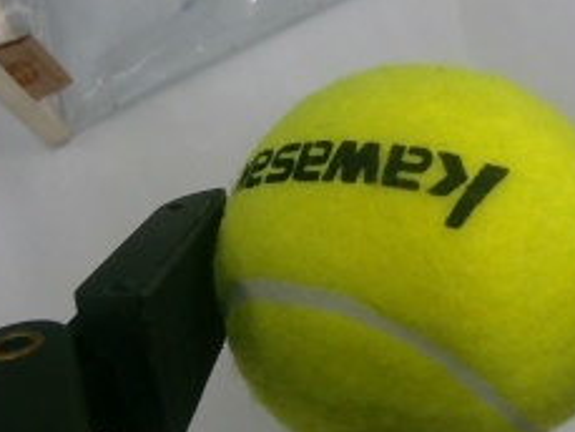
Between the spot at pixel 126,31 and the spot at pixel 508,395, the greater distance from the camera belongs to the spot at pixel 126,31.
The yellow tennis ball near 423,267 sits 6.4 centimeters from the camera.
The camera's distance to the spot at pixel 571,322 comes out to 6.4 centimeters.
The camera sees the spot at pixel 413,194 at a depth of 6.7 centimeters.
The spot at pixel 495,415 is at a depth of 6.5 centimeters.
